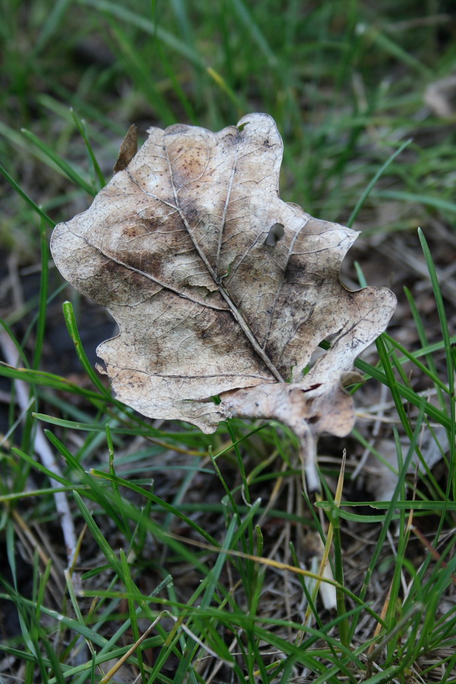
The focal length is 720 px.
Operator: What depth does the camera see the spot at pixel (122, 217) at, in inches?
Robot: about 5.7 in
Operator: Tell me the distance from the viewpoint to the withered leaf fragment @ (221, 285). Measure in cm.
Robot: about 14.5 cm
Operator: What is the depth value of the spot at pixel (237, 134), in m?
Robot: about 0.150 m
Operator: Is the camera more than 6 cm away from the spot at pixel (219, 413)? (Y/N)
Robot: Y
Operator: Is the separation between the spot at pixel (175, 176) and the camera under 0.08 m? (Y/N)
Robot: N
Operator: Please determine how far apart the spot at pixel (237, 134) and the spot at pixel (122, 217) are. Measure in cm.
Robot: about 3.0 cm
